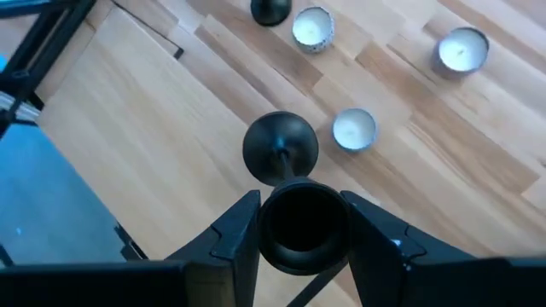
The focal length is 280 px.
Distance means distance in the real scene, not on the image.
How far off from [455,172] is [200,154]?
1.133 feet

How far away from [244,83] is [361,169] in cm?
23.6

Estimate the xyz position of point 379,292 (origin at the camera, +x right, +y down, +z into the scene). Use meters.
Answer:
(0.026, 0.037, 0.072)

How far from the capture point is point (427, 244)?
0.211ft

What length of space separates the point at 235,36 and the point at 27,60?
44.9cm

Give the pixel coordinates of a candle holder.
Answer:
[281, 148]

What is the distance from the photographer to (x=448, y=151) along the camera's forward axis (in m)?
0.39

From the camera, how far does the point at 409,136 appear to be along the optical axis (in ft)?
1.31

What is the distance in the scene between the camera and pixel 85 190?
1.49m

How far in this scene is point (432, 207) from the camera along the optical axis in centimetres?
39.0

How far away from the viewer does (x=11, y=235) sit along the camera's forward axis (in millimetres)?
1618

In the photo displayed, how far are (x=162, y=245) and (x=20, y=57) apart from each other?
1.749ft

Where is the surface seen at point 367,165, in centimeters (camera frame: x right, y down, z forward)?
(13.3, 1.9, 41.3)

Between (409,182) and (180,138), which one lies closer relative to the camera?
(180,138)

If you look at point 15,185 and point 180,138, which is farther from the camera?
point 15,185

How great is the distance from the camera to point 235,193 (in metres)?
0.30

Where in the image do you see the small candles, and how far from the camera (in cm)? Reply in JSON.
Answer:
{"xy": [354, 128], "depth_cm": 39.2}

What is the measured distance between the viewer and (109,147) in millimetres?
348
